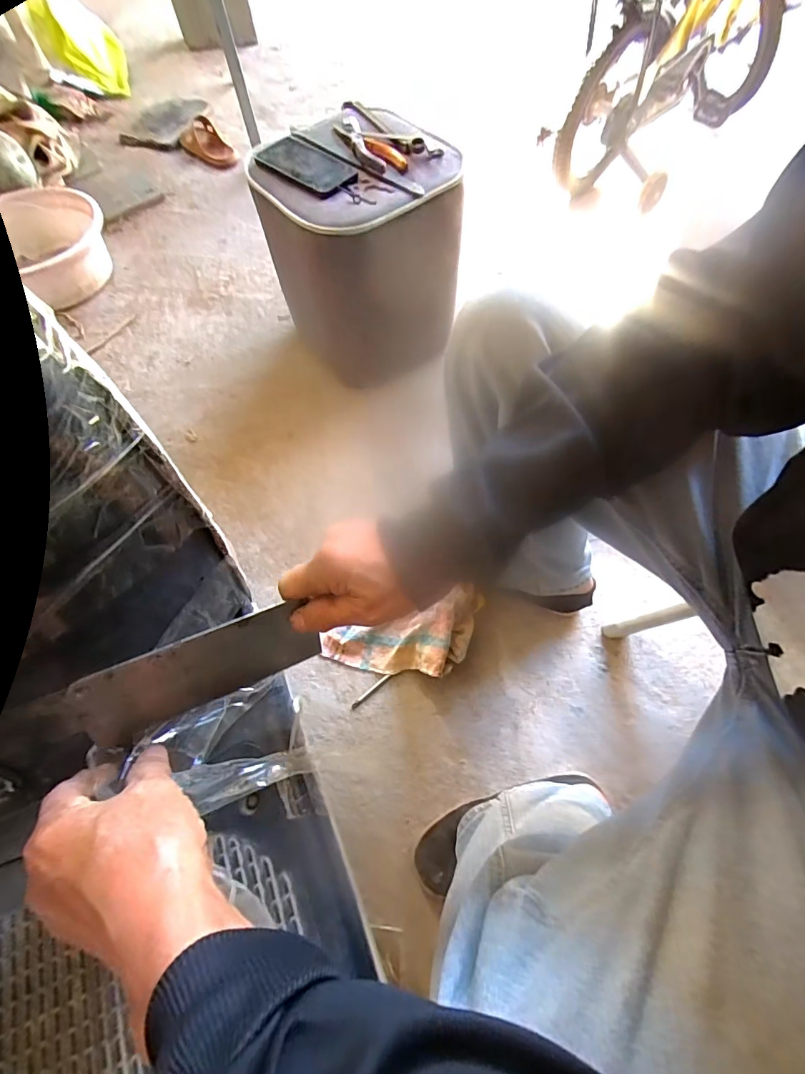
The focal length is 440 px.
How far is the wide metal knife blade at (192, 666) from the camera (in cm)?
29.3
